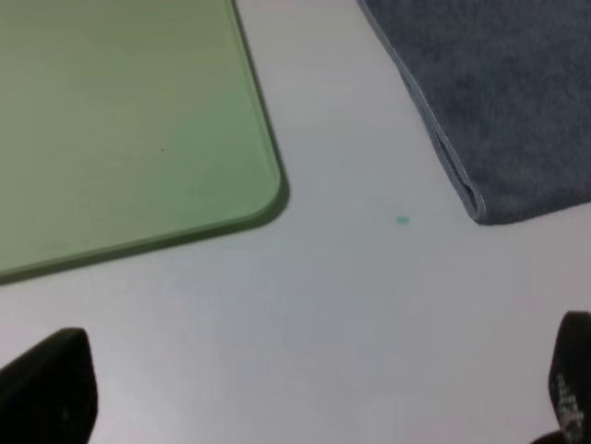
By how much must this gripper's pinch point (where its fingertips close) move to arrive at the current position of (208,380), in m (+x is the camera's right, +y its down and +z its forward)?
(-0.063, 0.068, 0.235)

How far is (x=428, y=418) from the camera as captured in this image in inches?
13.52

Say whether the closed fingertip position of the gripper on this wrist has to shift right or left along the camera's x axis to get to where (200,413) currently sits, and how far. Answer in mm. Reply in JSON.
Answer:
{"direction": "left", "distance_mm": 65}

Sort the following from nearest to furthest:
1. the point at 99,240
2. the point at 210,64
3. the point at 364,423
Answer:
the point at 364,423 < the point at 99,240 < the point at 210,64

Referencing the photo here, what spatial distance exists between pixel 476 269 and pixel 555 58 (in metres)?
0.219

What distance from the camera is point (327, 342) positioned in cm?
37.0

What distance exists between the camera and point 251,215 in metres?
0.412

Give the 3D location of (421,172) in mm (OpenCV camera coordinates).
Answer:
(95, -42, 442)

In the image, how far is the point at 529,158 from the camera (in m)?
0.435

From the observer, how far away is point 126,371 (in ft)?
1.191

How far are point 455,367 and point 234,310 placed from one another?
0.150m

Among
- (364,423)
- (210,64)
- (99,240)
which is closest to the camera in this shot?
(364,423)

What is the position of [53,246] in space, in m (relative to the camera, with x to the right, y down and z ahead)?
(-0.179, 0.015, 0.407)

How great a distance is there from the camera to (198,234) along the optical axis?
0.412 meters

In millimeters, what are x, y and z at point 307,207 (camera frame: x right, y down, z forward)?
(4, -14, 426)

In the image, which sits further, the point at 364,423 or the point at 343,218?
the point at 343,218

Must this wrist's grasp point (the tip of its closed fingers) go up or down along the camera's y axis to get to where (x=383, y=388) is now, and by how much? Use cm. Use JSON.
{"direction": "down", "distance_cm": 7.2}

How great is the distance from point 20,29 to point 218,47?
0.189 metres

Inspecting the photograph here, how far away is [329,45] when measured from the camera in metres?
0.520

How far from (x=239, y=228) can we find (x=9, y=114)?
0.746 ft

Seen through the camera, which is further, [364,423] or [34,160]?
[34,160]

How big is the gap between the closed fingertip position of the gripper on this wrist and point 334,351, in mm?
249

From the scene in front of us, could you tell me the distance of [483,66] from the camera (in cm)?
48.5

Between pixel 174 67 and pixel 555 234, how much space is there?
34.4cm

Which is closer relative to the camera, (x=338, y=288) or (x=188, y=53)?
(x=338, y=288)

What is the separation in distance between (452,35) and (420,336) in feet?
0.932

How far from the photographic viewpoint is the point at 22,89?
48.8cm
